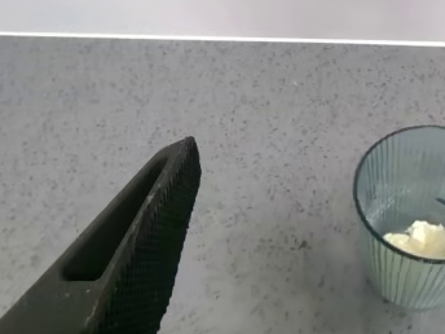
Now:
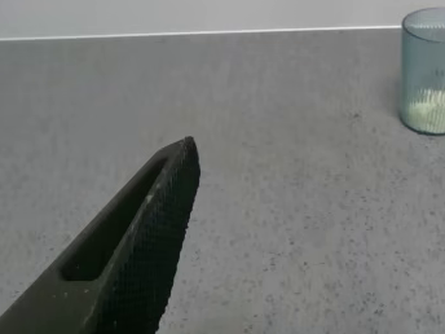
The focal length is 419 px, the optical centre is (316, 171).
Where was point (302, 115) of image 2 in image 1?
[227, 234]
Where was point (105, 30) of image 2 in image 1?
[20, 28]
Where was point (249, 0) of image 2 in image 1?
[192, 0]
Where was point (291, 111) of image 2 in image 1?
[215, 222]
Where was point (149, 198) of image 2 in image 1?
on the gripper
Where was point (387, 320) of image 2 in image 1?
out of view
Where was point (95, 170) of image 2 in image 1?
out of view
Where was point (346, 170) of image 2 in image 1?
out of view
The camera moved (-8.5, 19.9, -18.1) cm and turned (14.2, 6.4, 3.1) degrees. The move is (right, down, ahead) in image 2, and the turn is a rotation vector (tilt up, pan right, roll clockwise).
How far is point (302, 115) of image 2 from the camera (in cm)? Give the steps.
In image 1: (227, 234)
Lens distortion: small
Without the rotation = (227, 234) rotated by (-14.2, -6.4, -3.1) degrees = (175, 358)
Shift in y = 358 − 115 = 243 px
Pixels from centre = 358 − 171 = 187 px
Depth = (focal length × move down − pixels from centre × move ahead) ÷ shift = (419 × 19.9 − 187 × (-18.1)) ÷ 243 = (8338.1 − (-3384.7)) ÷ 243 = 11722.8 ÷ 243 = 48.2 cm
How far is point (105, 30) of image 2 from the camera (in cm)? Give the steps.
In image 1: (20, 28)
Lens distortion: too large to triangulate
Depth ≈ 67.2 cm
